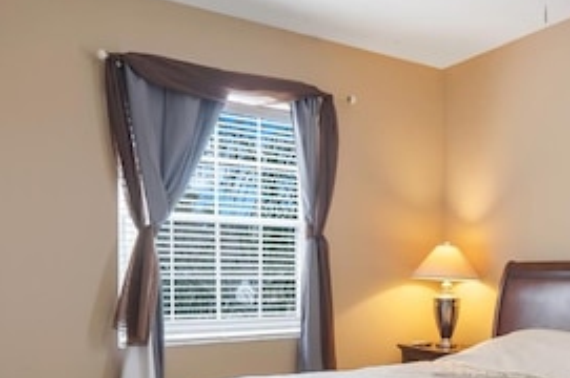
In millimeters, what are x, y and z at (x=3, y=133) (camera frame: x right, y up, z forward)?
(-1361, 247, 3602)

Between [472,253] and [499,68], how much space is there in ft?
4.18

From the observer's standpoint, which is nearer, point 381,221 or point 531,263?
point 531,263

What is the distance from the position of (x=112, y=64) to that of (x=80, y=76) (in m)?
0.17

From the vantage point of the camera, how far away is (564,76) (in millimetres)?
3815

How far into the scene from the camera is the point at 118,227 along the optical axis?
3771mm

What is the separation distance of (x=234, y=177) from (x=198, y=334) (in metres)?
0.99

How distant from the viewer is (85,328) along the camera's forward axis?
363 cm

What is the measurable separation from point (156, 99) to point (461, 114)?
6.97 feet

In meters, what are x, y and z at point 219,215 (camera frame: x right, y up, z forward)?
(-0.37, -0.18, 4.09)

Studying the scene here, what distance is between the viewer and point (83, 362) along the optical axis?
360 centimetres

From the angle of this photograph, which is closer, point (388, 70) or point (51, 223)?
point (51, 223)

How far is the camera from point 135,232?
380cm

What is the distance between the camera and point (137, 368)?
357 cm

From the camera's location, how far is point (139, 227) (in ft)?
12.2

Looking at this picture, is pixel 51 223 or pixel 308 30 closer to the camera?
pixel 51 223

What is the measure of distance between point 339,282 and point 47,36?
214 cm

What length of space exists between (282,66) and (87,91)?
118 cm

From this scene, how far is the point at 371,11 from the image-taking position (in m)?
4.01

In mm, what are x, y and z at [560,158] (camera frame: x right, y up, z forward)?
(1676, 194, 3770)

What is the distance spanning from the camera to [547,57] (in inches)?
156
